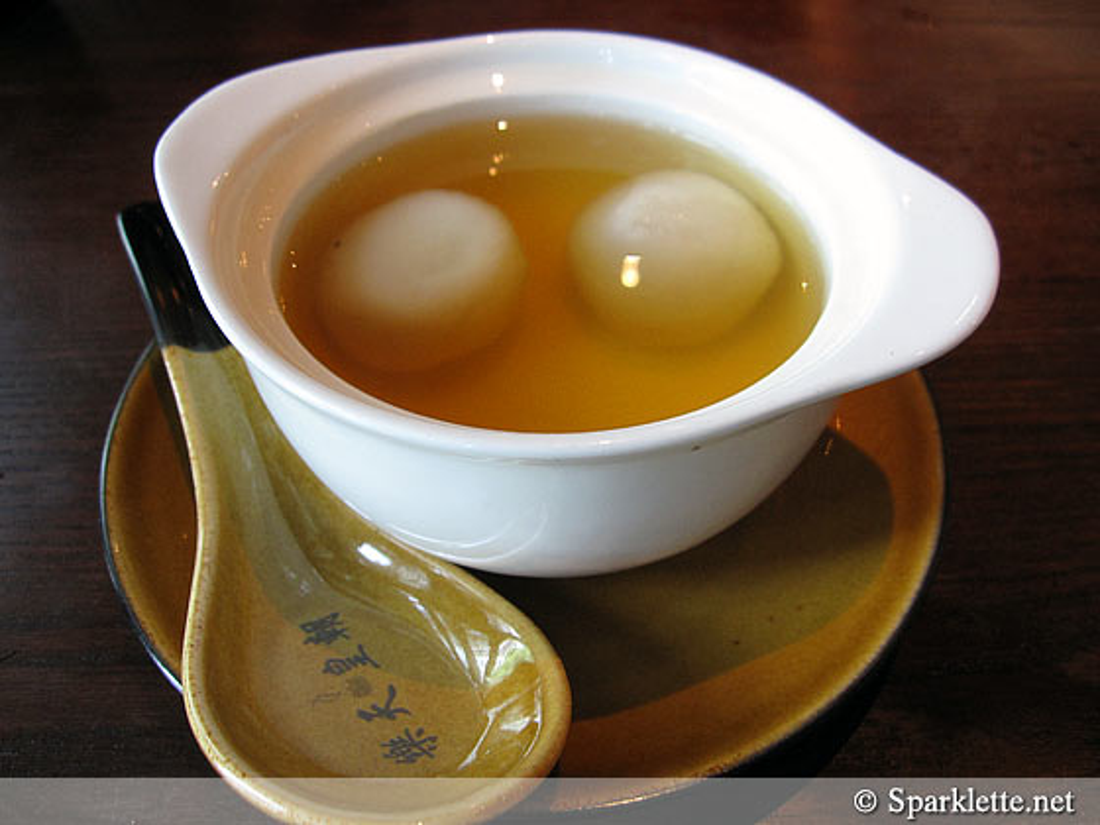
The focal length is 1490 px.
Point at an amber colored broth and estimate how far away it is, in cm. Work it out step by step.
Pixel: (550, 313)
Endpoints: (291, 234), (810, 325)
Apparent size = √((810 - 291)² + (325 - 234)²) = 527 px
Physical size ≈ 10.0 cm
Distance = focal length · physical size / apparent size = 1490 · 10.0 / 527 = 28.3 cm
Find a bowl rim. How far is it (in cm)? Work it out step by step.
Pixel: (539, 442)
Endpoints: (162, 195), (975, 325)
Apparent size = √((975 - 162)² + (325 - 195)²) = 823 px
Physical size ≈ 12.0 cm
Distance = focal length · physical size / apparent size = 1490 · 12.0 / 823 = 21.7 cm
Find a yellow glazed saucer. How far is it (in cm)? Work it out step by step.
Pixel: (660, 621)
Endpoints: (112, 562), (908, 609)
Apparent size = √((908 - 112)² + (609 - 562)²) = 797 px
Physical size ≈ 13.6 cm
Distance = focal length · physical size / apparent size = 1490 · 13.6 / 797 = 25.4 cm
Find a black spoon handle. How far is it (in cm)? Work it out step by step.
Pixel: (167, 281)
Endpoints: (132, 207), (201, 350)
Apparent size = √((201 - 132)² + (350 - 207)²) = 159 px
Physical size ≈ 3.1 cm
Distance = focal length · physical size / apparent size = 1490 · 3.1 / 159 = 29.1 cm
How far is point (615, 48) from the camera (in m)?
0.291
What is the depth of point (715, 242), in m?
0.286
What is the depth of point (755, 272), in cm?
28.6
